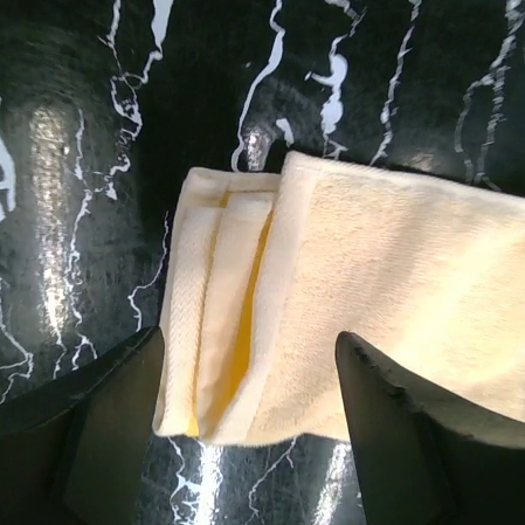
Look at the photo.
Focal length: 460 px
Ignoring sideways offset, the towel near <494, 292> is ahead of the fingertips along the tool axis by 5.2 cm.
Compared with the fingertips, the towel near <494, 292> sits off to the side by 11.2 cm to the right.
